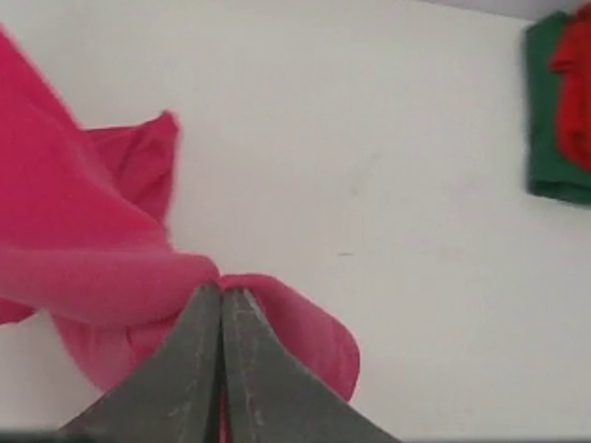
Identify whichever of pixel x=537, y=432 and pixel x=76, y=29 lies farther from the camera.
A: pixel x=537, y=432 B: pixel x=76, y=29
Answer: B
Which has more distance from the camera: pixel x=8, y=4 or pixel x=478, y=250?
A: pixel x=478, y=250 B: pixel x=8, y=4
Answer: B
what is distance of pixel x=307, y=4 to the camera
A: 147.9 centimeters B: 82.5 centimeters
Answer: B
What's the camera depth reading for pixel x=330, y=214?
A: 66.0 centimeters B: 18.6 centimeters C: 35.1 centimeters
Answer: A
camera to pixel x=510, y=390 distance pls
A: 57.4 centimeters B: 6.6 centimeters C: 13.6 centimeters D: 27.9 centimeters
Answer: A
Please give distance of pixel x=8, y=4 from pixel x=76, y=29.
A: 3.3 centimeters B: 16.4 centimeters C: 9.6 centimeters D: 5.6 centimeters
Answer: C
